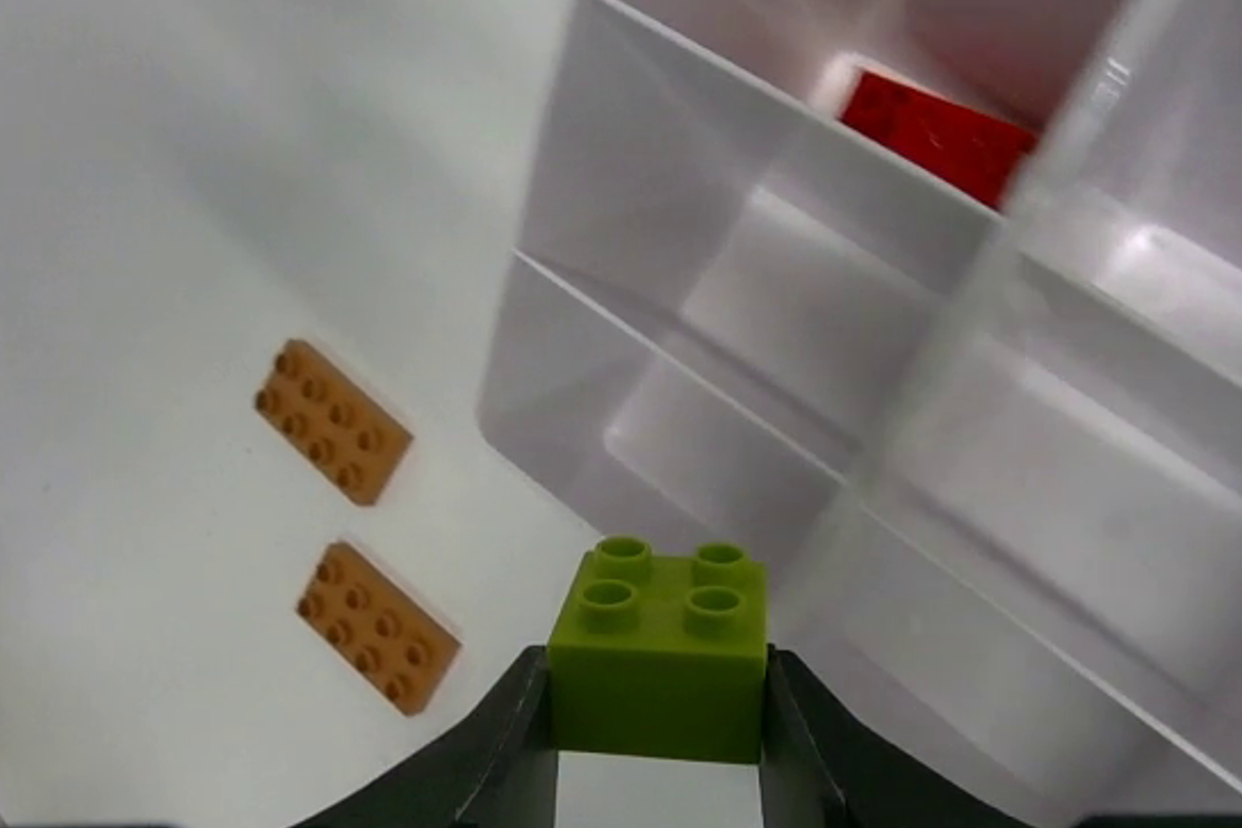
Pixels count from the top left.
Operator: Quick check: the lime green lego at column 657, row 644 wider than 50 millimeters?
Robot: no
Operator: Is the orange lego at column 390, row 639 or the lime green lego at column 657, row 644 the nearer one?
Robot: The lime green lego is nearer.
